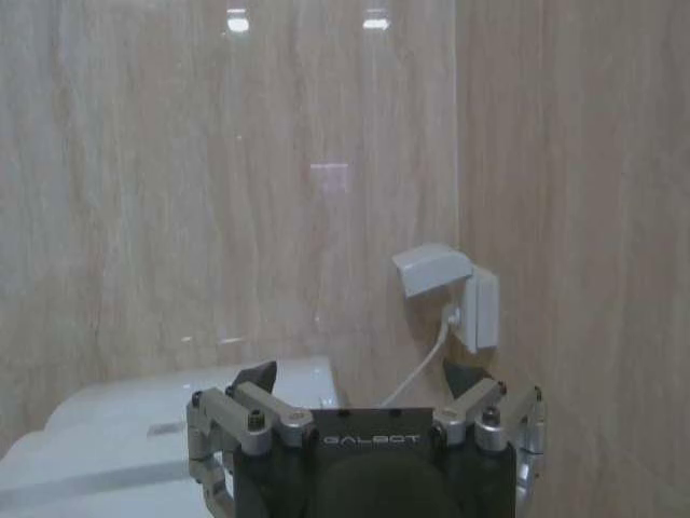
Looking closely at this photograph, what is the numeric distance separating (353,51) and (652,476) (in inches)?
23.60

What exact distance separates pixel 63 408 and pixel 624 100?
742 millimetres

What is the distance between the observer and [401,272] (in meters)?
0.558

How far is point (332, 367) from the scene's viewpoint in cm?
64.9

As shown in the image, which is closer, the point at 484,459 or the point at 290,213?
the point at 484,459

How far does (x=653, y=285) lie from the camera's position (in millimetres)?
307

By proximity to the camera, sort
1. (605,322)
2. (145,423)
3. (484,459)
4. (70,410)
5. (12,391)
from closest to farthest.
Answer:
(484,459)
(605,322)
(145,423)
(70,410)
(12,391)

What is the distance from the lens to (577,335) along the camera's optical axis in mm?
402

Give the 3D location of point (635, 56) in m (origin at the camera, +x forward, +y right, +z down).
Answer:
(0.312, 0.258, -0.142)

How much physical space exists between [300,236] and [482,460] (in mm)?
543

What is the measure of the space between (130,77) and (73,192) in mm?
179

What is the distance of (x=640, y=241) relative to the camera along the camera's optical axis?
0.316 meters

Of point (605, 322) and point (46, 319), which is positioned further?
point (46, 319)

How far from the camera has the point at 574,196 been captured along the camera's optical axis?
396 mm

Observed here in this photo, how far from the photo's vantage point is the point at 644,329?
0.319 meters

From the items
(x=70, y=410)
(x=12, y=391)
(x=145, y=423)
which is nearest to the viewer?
(x=145, y=423)

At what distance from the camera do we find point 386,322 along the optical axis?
2.126 ft

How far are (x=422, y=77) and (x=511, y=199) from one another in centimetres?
24.5

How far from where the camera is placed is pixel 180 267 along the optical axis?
62.0 centimetres

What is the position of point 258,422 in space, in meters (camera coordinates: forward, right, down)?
(0.124, -0.033, 0.042)

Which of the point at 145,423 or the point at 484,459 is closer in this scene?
the point at 484,459

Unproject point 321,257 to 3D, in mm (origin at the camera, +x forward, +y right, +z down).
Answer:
(639, -51, -12)

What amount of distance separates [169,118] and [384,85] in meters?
0.383
